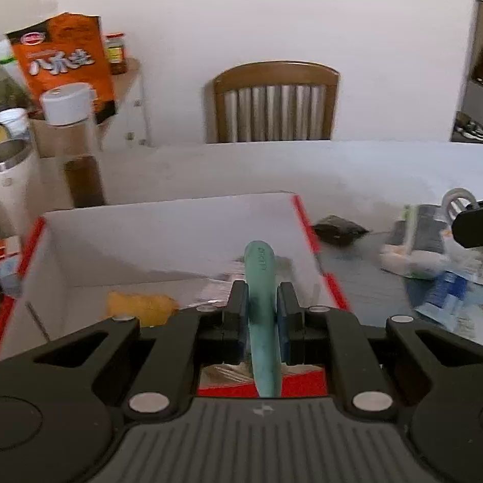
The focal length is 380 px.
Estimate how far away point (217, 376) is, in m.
0.299
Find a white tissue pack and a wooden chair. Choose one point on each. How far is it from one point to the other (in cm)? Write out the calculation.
White tissue pack: at (416, 246), depth ≈ 43.8 cm
Wooden chair: at (274, 107), depth ≈ 132.3 cm
Offset across the image ≈ 40.7 cm
Depth offset = 132.3 - 43.8 = 88.5 cm
Distance = sqrt(offset across the image^2 + depth offset^2) = sqrt(40.7^2 + 88.5^2) = 97.4 cm
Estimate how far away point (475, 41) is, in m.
2.657
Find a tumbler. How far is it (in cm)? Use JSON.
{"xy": [8, 180], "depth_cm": 40.6}
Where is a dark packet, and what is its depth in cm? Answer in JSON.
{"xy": [339, 227], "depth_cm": 48.3}
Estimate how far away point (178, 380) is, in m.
0.066
